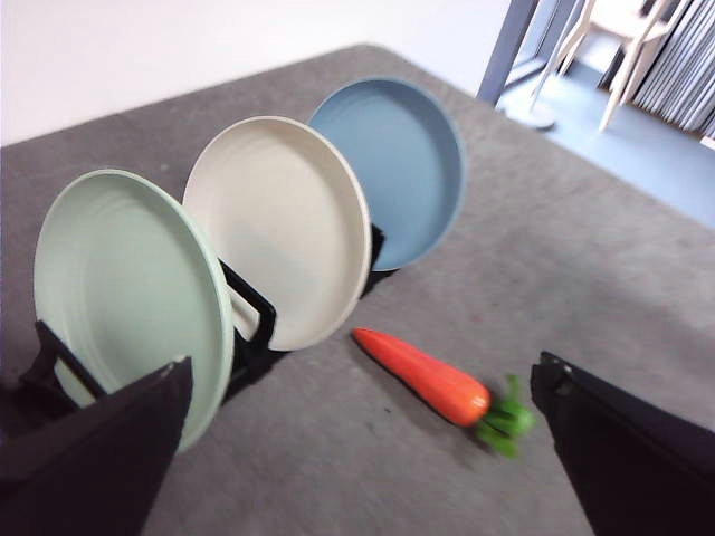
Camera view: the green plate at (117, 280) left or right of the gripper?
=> left
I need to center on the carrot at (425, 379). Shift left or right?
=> right
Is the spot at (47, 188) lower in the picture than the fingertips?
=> no
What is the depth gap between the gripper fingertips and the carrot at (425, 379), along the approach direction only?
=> 0.276 metres
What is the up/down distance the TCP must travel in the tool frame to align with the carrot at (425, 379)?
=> down by 0.180 metres
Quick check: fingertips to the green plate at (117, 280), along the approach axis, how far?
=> 0.251 metres
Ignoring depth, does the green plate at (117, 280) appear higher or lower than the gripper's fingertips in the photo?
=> higher
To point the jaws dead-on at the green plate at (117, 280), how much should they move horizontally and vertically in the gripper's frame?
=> left by 0.191 metres / down by 0.075 metres
